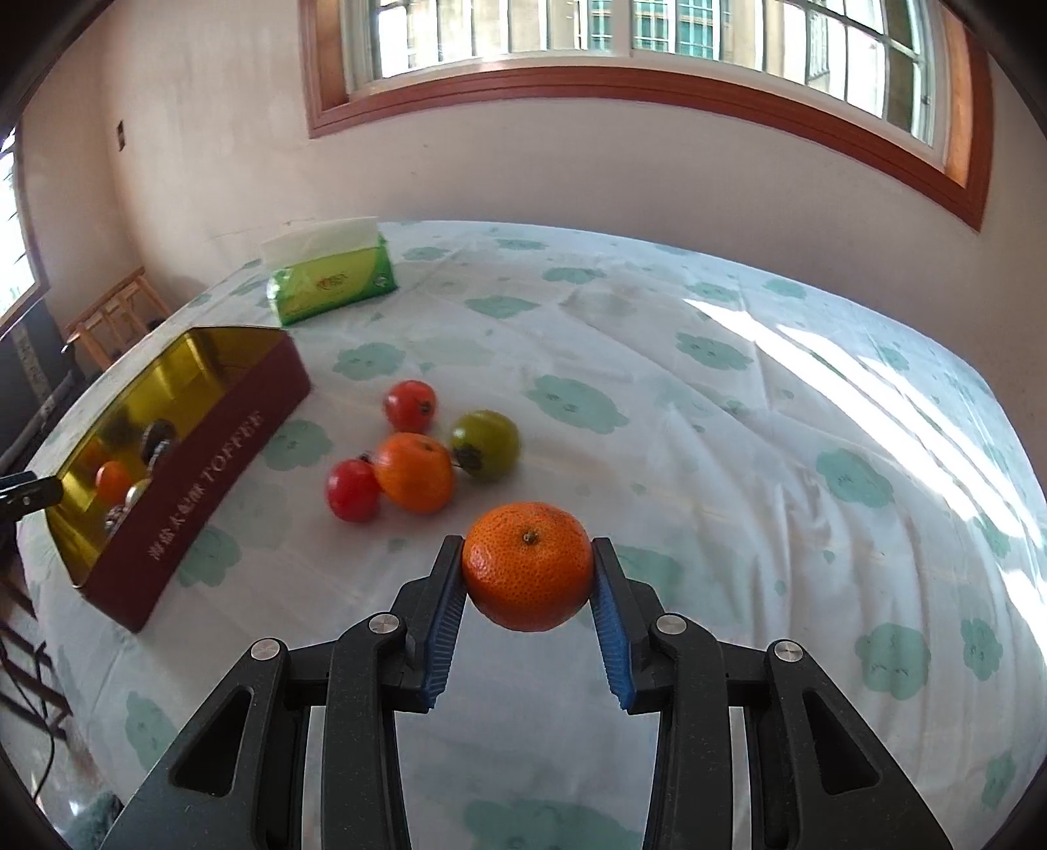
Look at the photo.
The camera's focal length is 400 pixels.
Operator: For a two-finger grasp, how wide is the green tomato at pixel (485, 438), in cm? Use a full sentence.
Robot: The width across the green tomato at pixel (485, 438) works out to 3.4 centimetres.
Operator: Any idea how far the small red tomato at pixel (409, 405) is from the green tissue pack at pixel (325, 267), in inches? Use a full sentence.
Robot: The estimated distance from the green tissue pack at pixel (325, 267) to the small red tomato at pixel (409, 405) is 9.1 inches.
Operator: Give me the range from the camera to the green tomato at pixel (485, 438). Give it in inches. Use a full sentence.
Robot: The distance between the lens and the green tomato at pixel (485, 438) is 7.6 inches.
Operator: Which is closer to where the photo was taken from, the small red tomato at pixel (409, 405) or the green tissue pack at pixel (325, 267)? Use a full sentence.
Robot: Between the small red tomato at pixel (409, 405) and the green tissue pack at pixel (325, 267), the lens is nearest to the small red tomato.
